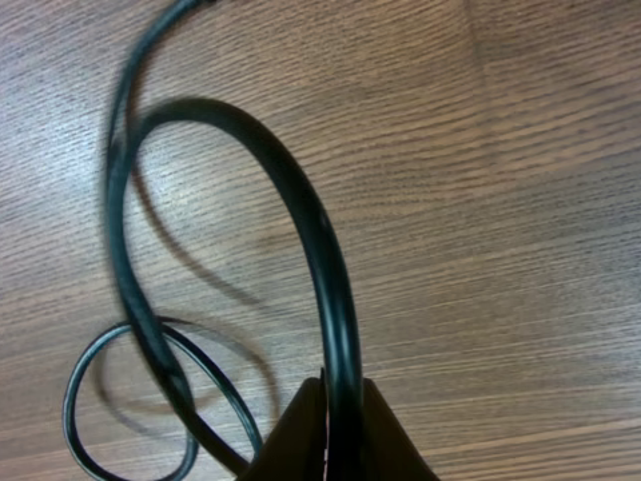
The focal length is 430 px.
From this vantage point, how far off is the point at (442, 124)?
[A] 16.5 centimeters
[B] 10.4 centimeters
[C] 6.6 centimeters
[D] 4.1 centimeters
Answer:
A
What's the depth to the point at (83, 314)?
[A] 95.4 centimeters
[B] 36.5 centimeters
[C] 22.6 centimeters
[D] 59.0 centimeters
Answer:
C
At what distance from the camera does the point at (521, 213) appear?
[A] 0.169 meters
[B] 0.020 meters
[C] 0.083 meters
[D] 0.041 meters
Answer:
A
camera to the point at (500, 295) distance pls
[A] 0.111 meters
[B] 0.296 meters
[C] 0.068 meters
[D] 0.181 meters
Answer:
D
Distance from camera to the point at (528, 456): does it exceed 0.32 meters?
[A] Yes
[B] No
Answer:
B
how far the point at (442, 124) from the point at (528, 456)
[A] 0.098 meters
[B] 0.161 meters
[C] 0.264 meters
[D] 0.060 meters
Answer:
B
